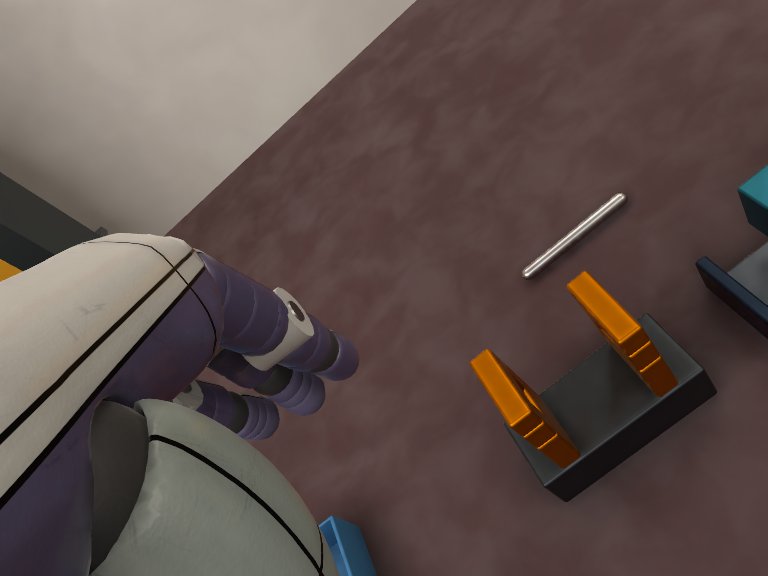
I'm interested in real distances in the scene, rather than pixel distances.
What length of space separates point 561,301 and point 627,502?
0.483 ft

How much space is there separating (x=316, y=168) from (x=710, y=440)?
51.1 cm

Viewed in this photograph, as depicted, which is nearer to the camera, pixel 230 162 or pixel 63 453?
pixel 63 453

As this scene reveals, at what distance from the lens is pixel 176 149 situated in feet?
6.819

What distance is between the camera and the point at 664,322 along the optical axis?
0.416m

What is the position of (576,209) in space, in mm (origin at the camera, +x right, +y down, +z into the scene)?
(148, -60, 502)

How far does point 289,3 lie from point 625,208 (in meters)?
1.711

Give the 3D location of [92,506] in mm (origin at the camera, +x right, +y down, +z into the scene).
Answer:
(-31, 24, 71)

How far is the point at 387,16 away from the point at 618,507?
194.7cm

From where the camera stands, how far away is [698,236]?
0.433 metres

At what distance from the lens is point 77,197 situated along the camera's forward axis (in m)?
2.061

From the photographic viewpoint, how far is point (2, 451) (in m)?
0.062

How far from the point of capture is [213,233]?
0.809 metres

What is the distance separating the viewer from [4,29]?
1721 mm

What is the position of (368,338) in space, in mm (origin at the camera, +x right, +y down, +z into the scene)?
(-13, 43, 562)

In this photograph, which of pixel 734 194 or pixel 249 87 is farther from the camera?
pixel 249 87

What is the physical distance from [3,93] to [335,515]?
1.811 m

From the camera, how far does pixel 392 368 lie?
0.529m

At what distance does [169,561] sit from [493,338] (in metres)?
0.425

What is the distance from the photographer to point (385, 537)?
0.455 m

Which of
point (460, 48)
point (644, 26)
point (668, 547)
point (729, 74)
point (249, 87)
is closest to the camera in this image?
point (668, 547)

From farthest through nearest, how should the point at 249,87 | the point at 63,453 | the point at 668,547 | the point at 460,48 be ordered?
the point at 249,87 > the point at 460,48 > the point at 668,547 > the point at 63,453

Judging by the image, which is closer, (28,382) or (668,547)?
(28,382)
